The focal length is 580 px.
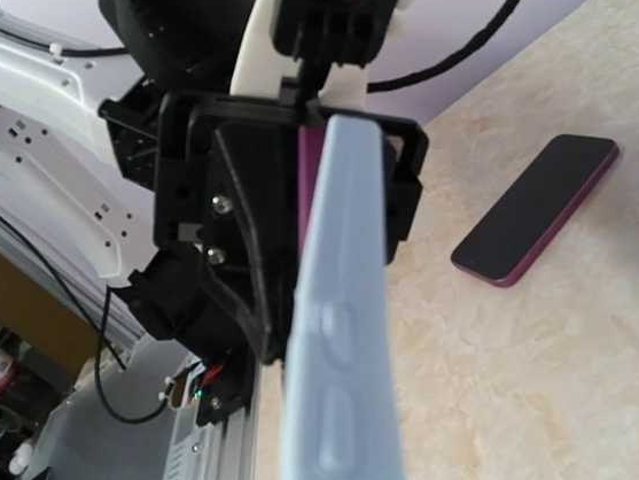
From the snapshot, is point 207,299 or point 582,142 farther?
point 207,299

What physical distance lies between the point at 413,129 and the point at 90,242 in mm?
391

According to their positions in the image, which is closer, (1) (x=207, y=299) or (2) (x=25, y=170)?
(2) (x=25, y=170)

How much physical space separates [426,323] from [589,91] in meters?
0.259

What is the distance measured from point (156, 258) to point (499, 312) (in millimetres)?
327

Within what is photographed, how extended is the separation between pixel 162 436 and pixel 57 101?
402mm

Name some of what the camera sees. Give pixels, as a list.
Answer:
- phone [312, 153]

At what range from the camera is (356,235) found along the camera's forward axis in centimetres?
8.6

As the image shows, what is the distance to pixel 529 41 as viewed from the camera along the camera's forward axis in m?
0.674

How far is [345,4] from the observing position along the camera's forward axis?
0.169 metres

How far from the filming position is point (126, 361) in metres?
0.851

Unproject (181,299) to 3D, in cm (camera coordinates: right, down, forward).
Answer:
(-13.5, 5.8, 56.4)

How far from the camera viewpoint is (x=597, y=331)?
320 millimetres

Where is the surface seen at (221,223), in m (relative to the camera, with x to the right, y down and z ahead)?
(-0.033, -0.006, 0.196)

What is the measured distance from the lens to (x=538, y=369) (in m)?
0.333

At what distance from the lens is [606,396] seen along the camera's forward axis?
0.287m

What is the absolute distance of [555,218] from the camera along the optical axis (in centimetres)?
40.0

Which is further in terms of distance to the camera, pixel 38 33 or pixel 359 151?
pixel 38 33
